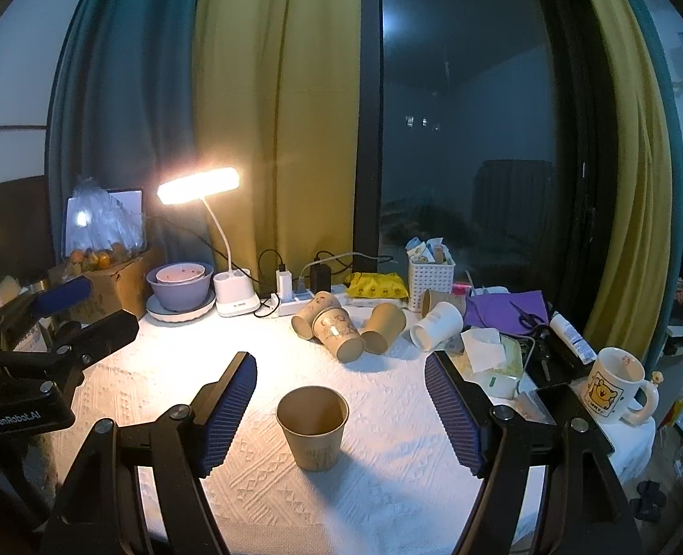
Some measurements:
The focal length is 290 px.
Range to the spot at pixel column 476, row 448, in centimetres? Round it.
6 cm, roughly.
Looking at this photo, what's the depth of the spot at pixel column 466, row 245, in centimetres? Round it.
About 87 cm from the camera.
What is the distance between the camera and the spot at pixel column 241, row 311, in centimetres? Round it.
Somewhere near 59 cm.
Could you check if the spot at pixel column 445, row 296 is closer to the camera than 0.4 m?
no
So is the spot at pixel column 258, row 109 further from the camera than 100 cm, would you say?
no
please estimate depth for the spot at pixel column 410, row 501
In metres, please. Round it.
Looks like 0.22 m.
